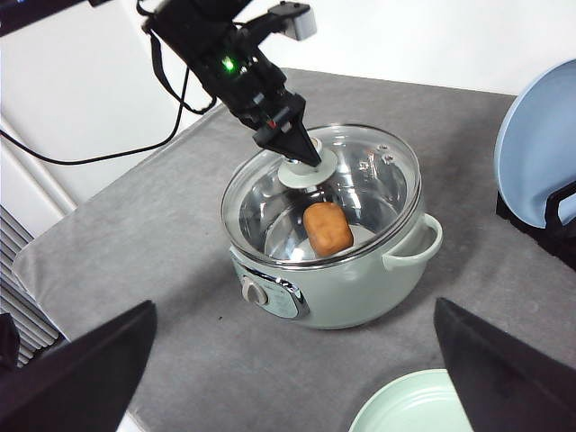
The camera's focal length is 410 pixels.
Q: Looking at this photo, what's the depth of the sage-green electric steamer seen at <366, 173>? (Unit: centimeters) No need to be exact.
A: 53 centimeters.
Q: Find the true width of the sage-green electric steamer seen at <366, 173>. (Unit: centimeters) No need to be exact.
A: 22 centimeters.
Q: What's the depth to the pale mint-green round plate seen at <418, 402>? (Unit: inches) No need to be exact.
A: 16 inches.
